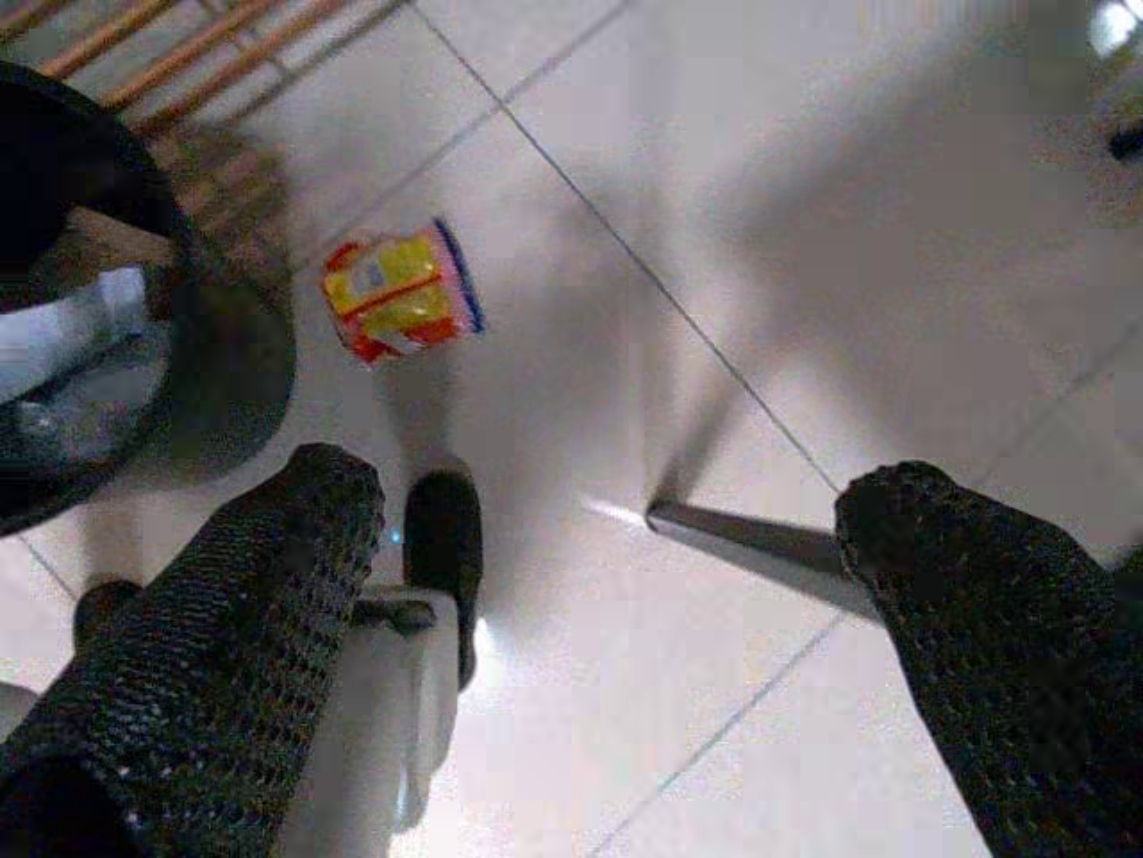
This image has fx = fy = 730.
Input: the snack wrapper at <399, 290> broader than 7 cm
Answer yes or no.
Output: Yes.
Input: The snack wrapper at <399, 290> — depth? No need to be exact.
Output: Approx. 0.59 m.
